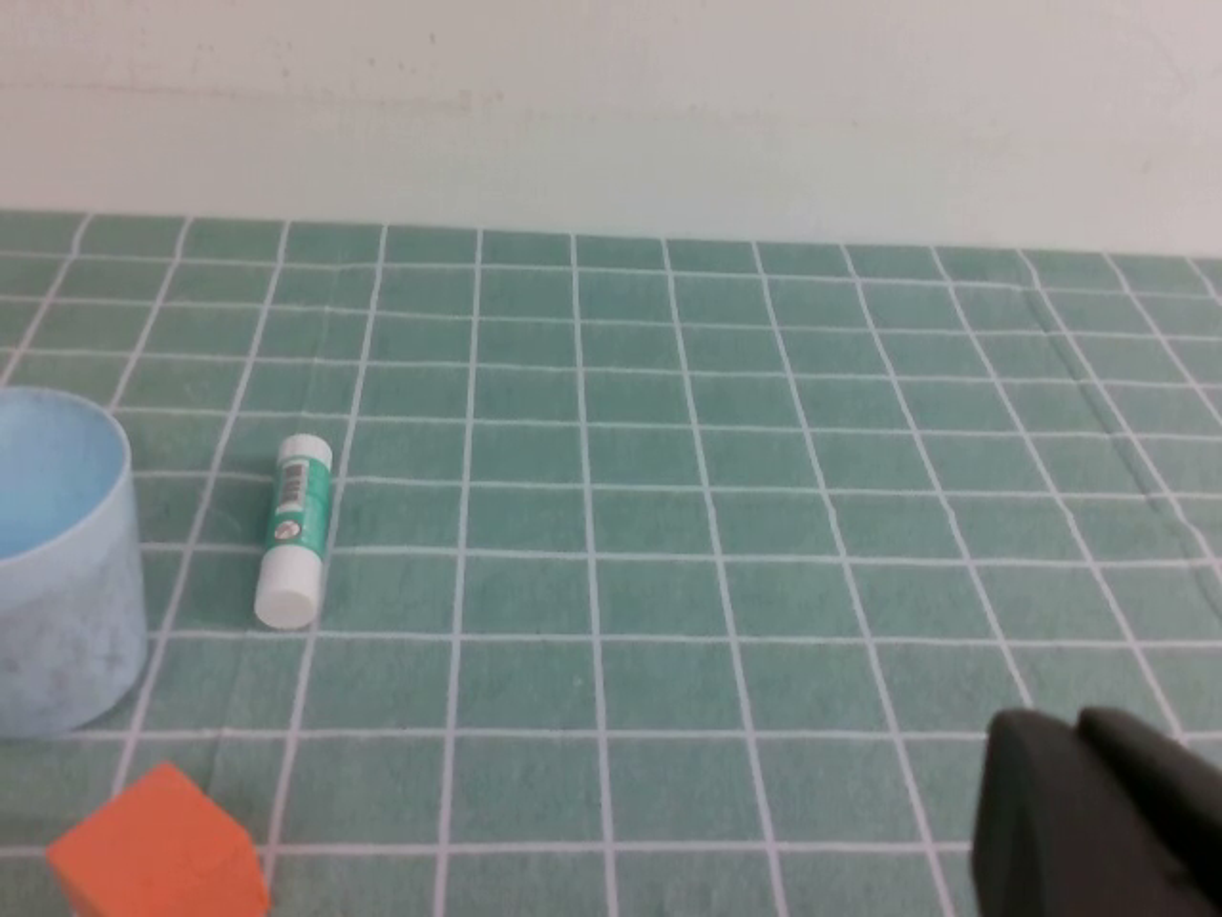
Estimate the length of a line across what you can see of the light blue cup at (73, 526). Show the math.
Physical size ≈ 10.0 cm
Edge pixels: (73, 396), (73, 728)
Size in the image = 728 − 396 = 332 px
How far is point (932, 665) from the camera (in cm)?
40.3
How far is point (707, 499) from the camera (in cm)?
46.0
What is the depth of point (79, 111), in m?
0.562
